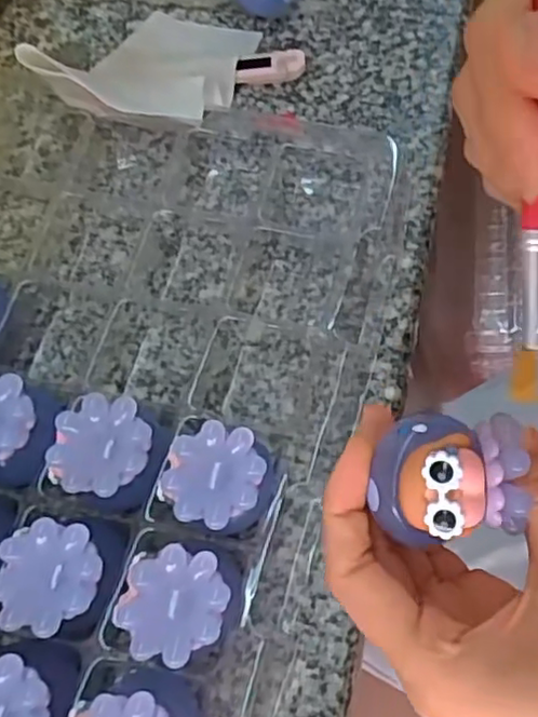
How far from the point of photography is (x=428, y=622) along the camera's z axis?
0.630ft

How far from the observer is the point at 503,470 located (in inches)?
7.80

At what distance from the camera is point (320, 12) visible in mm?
403

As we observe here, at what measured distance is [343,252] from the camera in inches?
13.31

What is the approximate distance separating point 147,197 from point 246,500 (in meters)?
0.190

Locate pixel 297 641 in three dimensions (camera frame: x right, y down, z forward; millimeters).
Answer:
(14, 114, 275)

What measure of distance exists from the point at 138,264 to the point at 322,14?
188mm

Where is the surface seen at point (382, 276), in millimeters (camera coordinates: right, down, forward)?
(58, -40, 327)

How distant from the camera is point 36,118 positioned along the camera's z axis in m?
0.410

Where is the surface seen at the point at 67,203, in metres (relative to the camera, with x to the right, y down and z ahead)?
(-0.101, -0.082, 0.384)

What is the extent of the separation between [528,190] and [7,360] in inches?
10.57

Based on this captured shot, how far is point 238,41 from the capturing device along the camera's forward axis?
1.330 feet

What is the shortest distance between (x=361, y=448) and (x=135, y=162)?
9.54 inches

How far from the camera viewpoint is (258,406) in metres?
0.318

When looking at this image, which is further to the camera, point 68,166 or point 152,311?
point 68,166

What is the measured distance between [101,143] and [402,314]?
0.197m

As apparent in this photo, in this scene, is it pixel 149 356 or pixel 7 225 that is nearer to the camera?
pixel 149 356

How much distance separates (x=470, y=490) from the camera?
0.645 ft

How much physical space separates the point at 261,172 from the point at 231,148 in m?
0.022

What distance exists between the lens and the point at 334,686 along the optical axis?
0.871 feet
